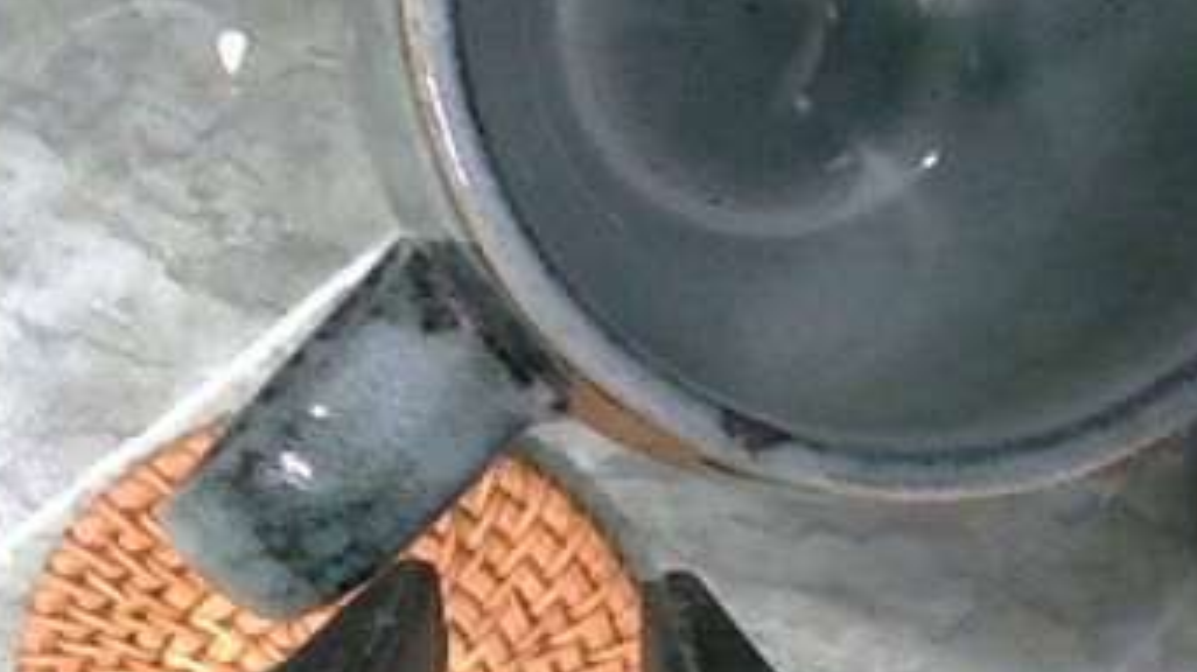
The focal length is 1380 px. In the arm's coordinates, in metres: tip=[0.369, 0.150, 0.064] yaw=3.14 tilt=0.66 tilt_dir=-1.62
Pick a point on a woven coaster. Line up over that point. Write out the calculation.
Woven coaster: pixel (134, 645)
Going straight down, the gripper lands at: (559, 460)
Error right in the picture ≈ -0.063 m
Error up in the picture ≈ -0.026 m
Picture right, in the arm's axes = (cos(yaw), sin(yaw)) = (cos(3.14), sin(3.14)) = (-1.000, 0.002)
Picture up, in the arm's axes = (-sin(yaw), cos(yaw)) = (-0.002, -1.000)
Move = error right × picture right + error up × picture up = -0.063 × (-1.000, 0.002) + (-0.026) × (-0.002, -1.000) = (0.063, 0.026) m
Goal = tip + move = (0.369, 0.150) + (0.063, 0.026) = (0.432, 0.176) m
Distance to move = √(0.063² + 0.026²) = 0.068 m
Already lined up (within 0.02 m)? 0.068 ≥ 0.02, so no
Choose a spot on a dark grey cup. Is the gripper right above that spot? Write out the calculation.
Dark grey cup: pixel (922, 8)
Going straight down, the gripper lands at: (559, 460)
Error right in the picture ≈ 0.046 m
Error up in the picture ≈ 0.063 m
Picture right, in the arm's axes = (cos(yaw), sin(yaw)) = (cos(3.14), sin(3.14)) = (-1.000, 0.002)
Picture up, in the arm's axes = (-sin(yaw), cos(yaw)) = (-0.002, -1.000)
Move = error right × picture right + error up × picture up = 0.046 × (-1.000, 0.002) + 0.063 × (-0.002, -1.000) = (-0.046, -0.063) m
Goal = tip + move = (0.369, 0.150) + (-0.046, -0.063) = (0.323, 0.087) m
Distance to move = √((-0.046)² + (-0.063)²) = 0.078 m
Lined up (within 0.02 m)? 0.078 ≥ 0.02, so no
